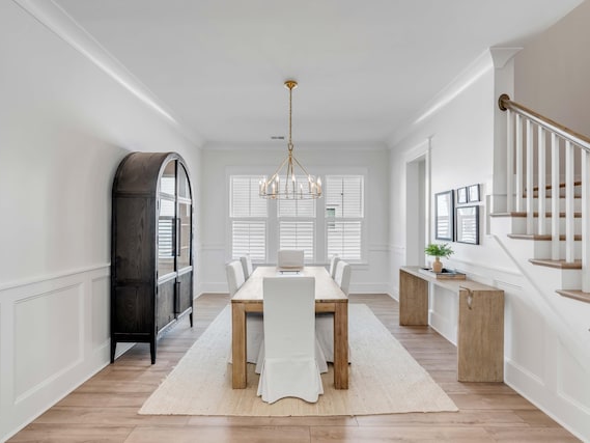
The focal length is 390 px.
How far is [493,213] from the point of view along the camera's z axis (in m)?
3.15

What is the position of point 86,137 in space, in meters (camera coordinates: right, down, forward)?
(-1.72, -0.69, 3.18)

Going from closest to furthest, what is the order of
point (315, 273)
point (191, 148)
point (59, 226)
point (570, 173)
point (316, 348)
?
1. point (570, 173)
2. point (59, 226)
3. point (316, 348)
4. point (315, 273)
5. point (191, 148)

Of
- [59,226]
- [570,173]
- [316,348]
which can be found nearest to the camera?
[570,173]

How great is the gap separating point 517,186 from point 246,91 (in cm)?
282

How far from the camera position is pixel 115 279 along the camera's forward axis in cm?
354

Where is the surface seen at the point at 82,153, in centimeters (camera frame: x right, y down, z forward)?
(-172, -55, 311)

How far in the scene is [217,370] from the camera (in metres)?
3.37

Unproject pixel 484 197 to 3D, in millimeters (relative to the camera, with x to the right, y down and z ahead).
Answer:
(1683, -212, 3452)

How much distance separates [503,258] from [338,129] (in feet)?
11.1

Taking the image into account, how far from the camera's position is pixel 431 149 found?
4868 millimetres

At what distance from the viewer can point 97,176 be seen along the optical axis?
3.36 m

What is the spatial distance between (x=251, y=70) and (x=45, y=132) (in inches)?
72.5

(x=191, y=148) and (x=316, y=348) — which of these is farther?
(x=191, y=148)

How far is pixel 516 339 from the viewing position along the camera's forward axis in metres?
3.10

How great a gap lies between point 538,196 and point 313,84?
2.34 metres

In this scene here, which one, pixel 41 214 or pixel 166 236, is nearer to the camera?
pixel 41 214

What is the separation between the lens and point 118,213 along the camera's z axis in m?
3.57

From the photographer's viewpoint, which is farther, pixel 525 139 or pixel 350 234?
pixel 350 234

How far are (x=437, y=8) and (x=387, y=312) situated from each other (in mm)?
4005

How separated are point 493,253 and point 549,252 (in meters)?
0.88

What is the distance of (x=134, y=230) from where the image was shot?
3564 millimetres

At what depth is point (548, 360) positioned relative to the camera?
8.92 feet
